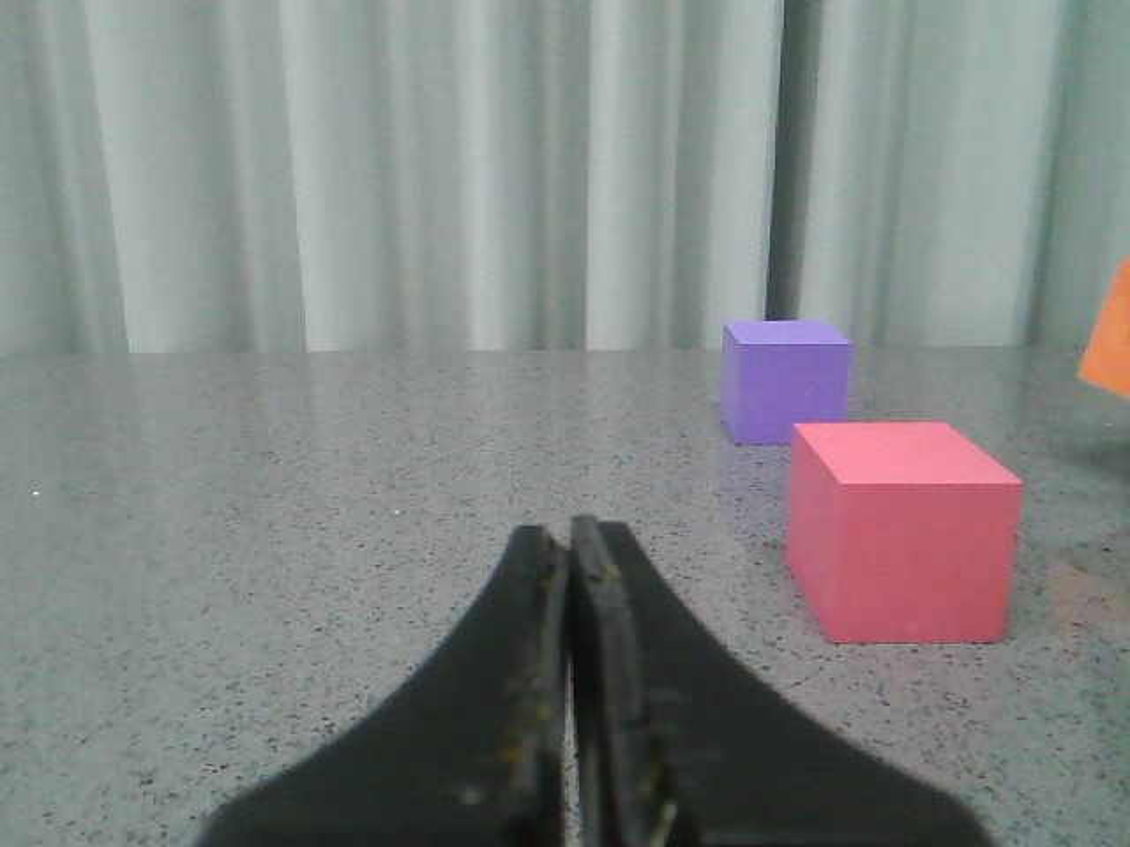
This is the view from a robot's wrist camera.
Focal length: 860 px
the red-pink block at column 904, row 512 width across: 8 centimeters
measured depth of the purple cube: 48 centimeters
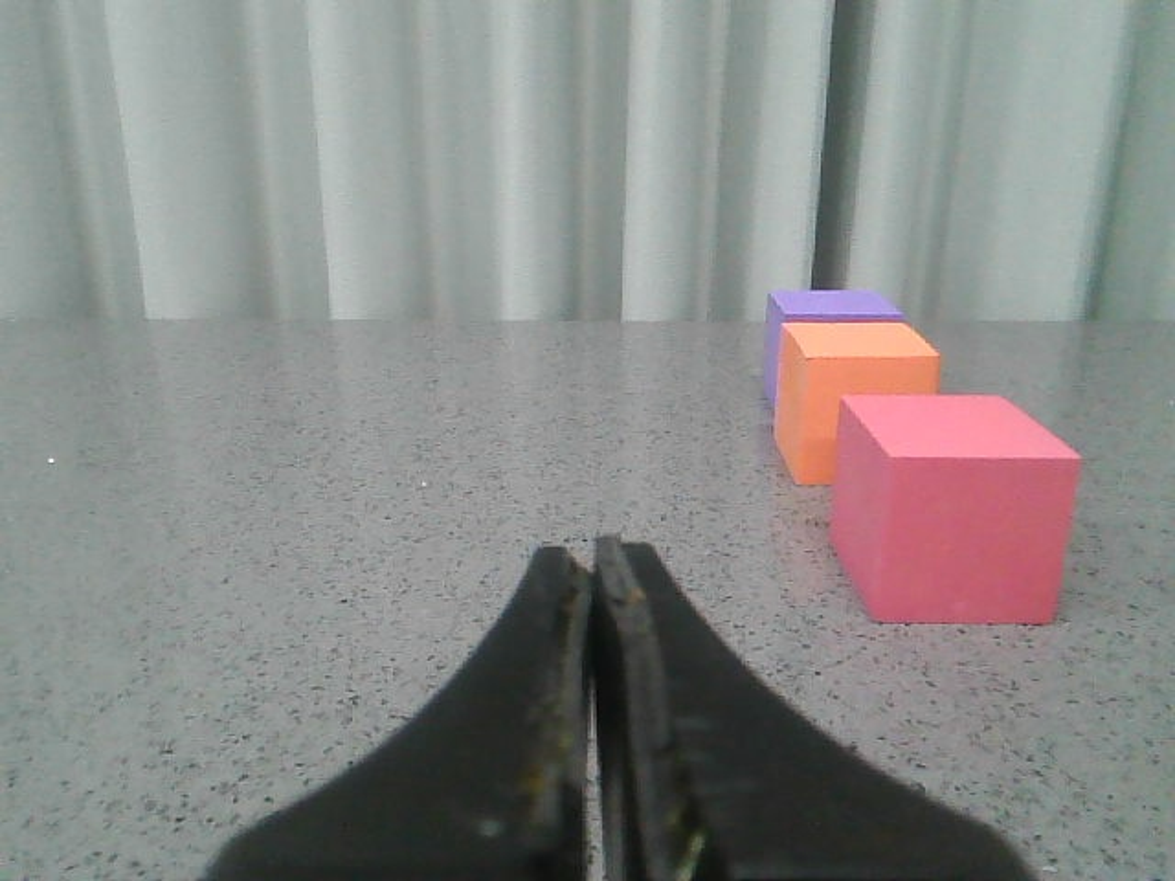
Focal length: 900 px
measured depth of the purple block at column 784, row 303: 50 centimeters
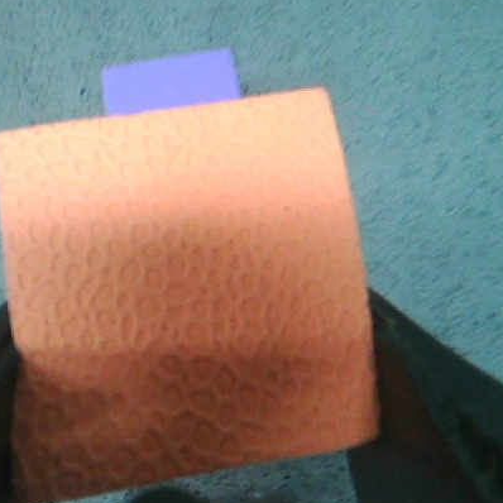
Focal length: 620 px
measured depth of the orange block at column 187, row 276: 9 centimeters
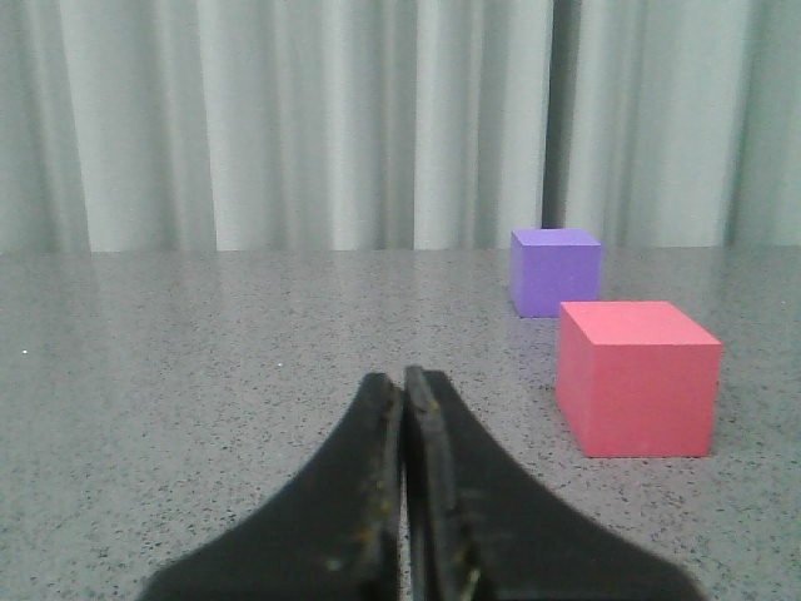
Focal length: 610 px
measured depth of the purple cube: 48 centimeters
